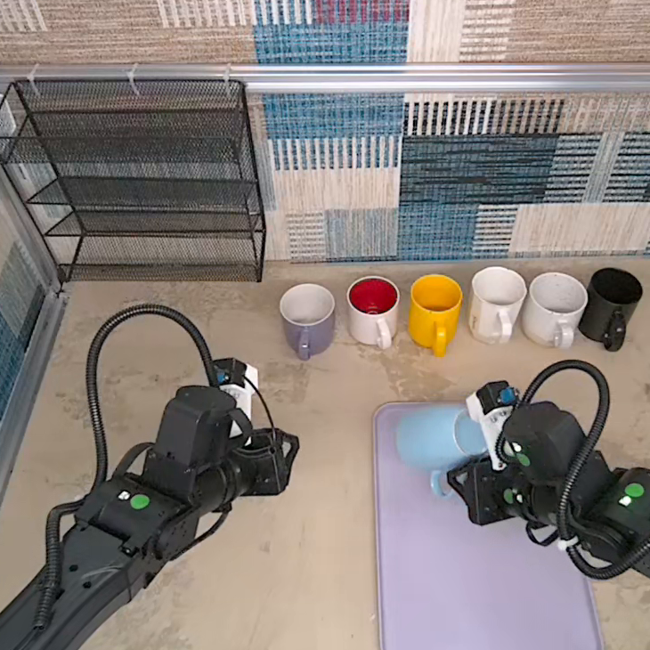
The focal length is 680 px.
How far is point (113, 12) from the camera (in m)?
0.901
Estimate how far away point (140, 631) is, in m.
0.843
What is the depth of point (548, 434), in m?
0.604
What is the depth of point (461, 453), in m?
0.774
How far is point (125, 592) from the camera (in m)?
0.534
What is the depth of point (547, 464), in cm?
62.5
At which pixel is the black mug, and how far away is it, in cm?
(613, 292), 107.0 cm
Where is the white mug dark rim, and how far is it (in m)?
(373, 300), 1.103 m
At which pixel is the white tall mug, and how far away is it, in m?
(499, 290), 1.078 m
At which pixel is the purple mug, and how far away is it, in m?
(307, 308), 1.097 m
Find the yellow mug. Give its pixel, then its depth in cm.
(436, 297), 109.2 cm
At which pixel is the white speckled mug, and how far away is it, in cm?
(556, 300), 111.1 cm
